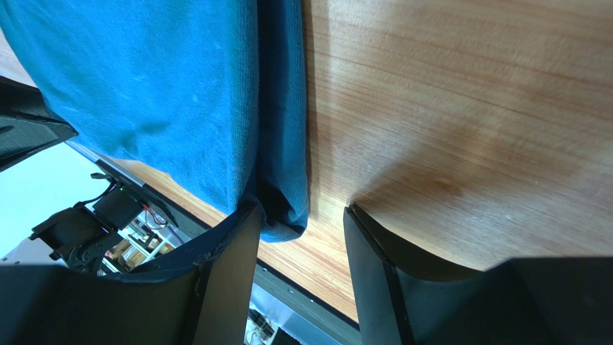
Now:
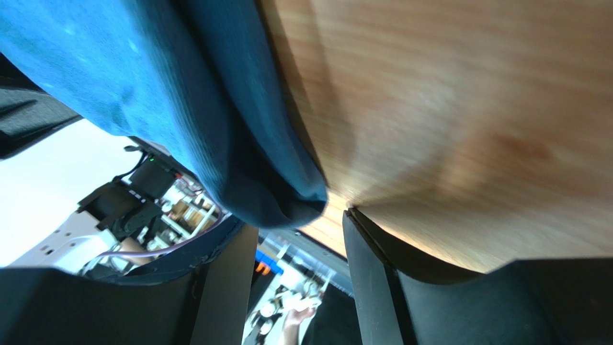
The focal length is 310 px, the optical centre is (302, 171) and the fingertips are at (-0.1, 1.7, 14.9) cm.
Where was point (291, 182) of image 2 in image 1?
[290, 200]
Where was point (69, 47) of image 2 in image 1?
[116, 85]
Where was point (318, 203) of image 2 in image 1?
[299, 228]
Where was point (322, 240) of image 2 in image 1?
[288, 274]
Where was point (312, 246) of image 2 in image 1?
[276, 283]
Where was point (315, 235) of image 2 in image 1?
[284, 269]
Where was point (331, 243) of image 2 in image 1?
[298, 276]
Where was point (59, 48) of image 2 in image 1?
[104, 83]
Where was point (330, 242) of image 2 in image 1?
[297, 276]
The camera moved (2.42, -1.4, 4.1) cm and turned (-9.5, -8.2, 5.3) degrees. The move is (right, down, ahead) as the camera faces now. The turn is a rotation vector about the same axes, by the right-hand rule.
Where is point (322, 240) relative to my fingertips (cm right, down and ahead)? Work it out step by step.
Match in image 1: (288, 274)
Lens distortion: small
Without the rotation = (288, 274) rotated by (9.5, 8.2, -5.3) degrees = (339, 219)
Disparity in y = 219 − 240 = -21 px
Pixels from centre = 219 − 171 = 48 px
Depth = (focal length × move down − pixels from centre × move ahead) ÷ disparity = (310 × (-1.4) − 48 × 4.1) ÷ (-21) = (-434 − 196.8) ÷ (-21) = -630.8 ÷ (-21) = 30.0 cm
Right of the camera = (x − centre x) × depth ÷ focal length = (322 − 302) × 30.0 ÷ 310 = 1.9 cm
Down from the camera = (y − centre y) × depth ÷ focal length = (240 − 171) × 30.0 ÷ 310 = 6.7 cm
From the fingertips = (right, down, depth) − fingertips = (1.9, 6.7, 30.0) − (-0.1, 1.7, 14.9) = (2.0, 5.0, 15.1) cm
Between the fingers? no
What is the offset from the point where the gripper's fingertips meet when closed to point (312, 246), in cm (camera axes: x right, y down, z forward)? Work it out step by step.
Match in image 1: (276, 283)
Lens distortion: small
Without the rotation = (276, 283) rotated by (9.5, 8.2, -5.3) degrees = (328, 228)
Disparity in y = 228 − 246 = -18 px
Pixels from centre = 228 − 171 = 57 px
Depth = (focal length × move down − pixels from centre × move ahead) ÷ disparity = (310 × (-1.4) − 57 × 4.1) ÷ (-18) = (-434 − 233.7) ÷ (-18) = -667.7 ÷ (-18) = 37.1 cm
Right of the camera = (x − centre x) × depth ÷ focal length = (312 − 302) × 37.1 ÷ 310 = 1.2 cm
Down from the camera = (y − centre y) × depth ÷ focal length = (246 − 171) × 37.1 ÷ 310 = 9.0 cm
From the fingertips = (right, down, depth) − fingertips = (1.2, 9.0, 37.1) − (-0.1, 1.7, 14.9) = (1.3, 7.3, 22.2) cm
Between the fingers? no
